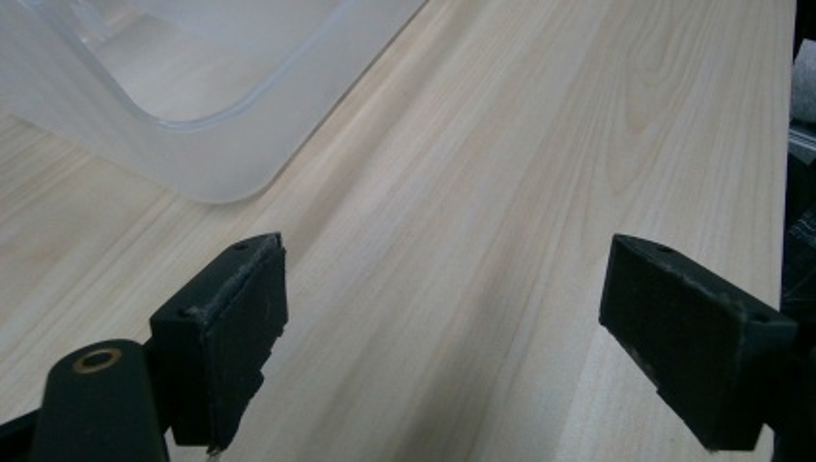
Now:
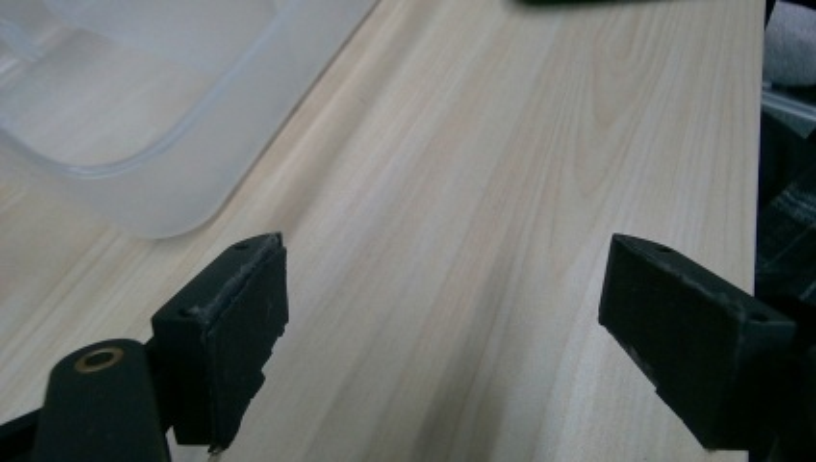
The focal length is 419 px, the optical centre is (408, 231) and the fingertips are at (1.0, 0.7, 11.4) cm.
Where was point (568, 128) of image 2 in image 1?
[601, 131]
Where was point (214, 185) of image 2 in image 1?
[270, 157]
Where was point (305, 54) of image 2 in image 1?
[358, 46]
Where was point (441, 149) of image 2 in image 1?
[479, 142]
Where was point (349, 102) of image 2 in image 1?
[393, 95]
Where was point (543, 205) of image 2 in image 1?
[576, 199]
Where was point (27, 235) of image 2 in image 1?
[92, 194]
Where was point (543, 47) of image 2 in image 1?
[579, 55]
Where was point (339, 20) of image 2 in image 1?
[389, 18]
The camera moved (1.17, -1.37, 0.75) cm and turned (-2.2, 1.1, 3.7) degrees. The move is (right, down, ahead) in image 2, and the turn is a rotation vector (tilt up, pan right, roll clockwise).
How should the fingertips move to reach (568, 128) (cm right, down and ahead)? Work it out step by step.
In image 1: (601, 131)
Lens distortion: small
Without the rotation = (601, 131) rotated by (2.2, -1.1, -3.7) degrees = (586, 103)
Parallax in y = 103 - 128 = -25 px
Pixels from centre = 103 - 231 = -128 px
Depth = (focal length × move down - pixels from centre × move ahead) / parallax = (419 × (-1.37) - (-128) × 0.75) / (-25) = (-574.03 - (-96)) / (-25) = -478.03 / (-25) = 19.1 cm
Right of the camera = (x - centre x) × depth / focal length = (568 - 408) × 19.1 / 419 = 7.3 cm
Down from the camera = (y - centre y) × depth / focal length = (128 - 231) × 19.1 / 419 = -4.7 cm
From the fingertips = (right, down, depth) - fingertips = (7.3, -4.7, 19.1) - (1.0, 0.7, 11.4) = (6.3, -5.4, 7.7) cm
Between the fingers? no
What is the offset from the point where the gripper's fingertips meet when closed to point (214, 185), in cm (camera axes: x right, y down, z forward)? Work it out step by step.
In image 1: (270, 157)
Lens distortion: small
Without the rotation = (270, 157) rotated by (2.2, -1.1, -3.7) degrees = (255, 149)
Parallax in x = 255 - 214 = 41 px
Pixels from centre = 255 - 408 = -153 px
Depth = (focal length × move right - pixels from centre × move ahead) / parallax = (419 × 1.17 - (-153) × 0.75) / 41 = (490.23 - (-114.75)) / 41 = 604.98 / 41 = 14.8 cm
Right of the camera = (x - centre x) × depth / focal length = (214 - 408) × 14.8 / 419 = -6.9 cm
Down from the camera = (y - centre y) × depth / focal length = (185 - 231) × 14.8 / 419 = -1.6 cm
From the fingertips = (right, down, depth) - fingertips = (-6.9, -1.6, 14.8) - (1.0, 0.7, 11.4) = (-7.9, -2.3, 3.4) cm
Between the fingers? no
